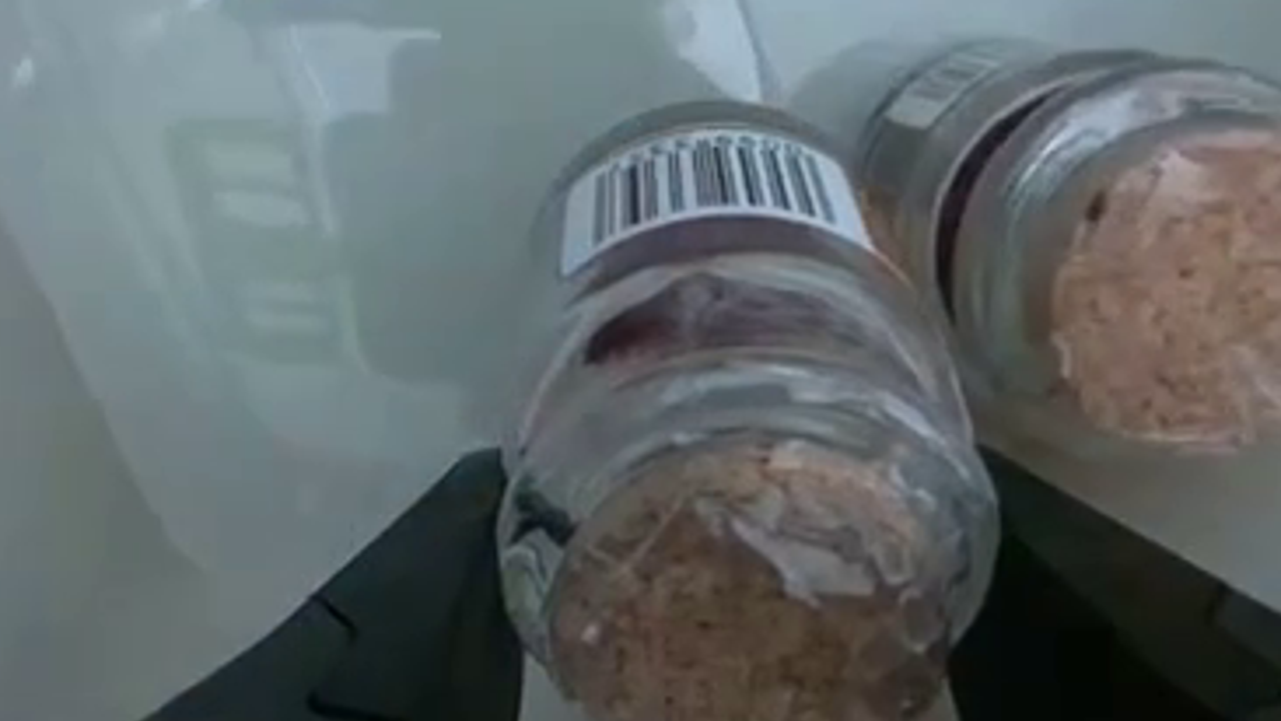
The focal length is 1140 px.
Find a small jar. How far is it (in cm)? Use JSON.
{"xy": [754, 509], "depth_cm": 7.5}
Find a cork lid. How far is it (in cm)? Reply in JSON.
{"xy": [1212, 316], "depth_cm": 9.8}
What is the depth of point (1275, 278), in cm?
9.7
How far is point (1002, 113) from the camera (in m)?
0.111
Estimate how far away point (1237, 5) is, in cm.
14.9
